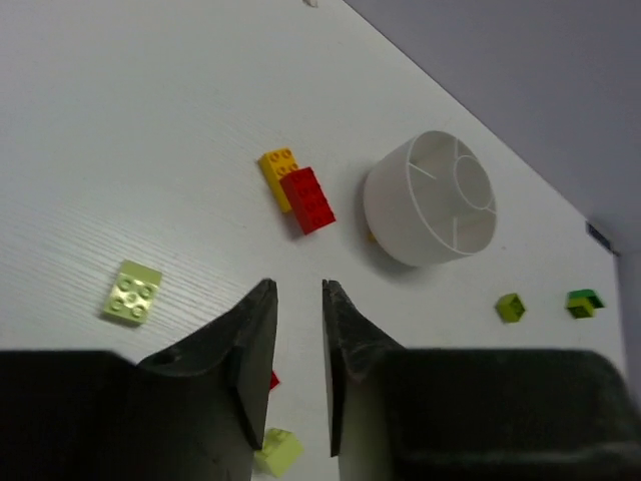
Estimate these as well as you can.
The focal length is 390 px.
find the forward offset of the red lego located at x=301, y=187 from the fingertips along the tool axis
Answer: 210 millimeters.
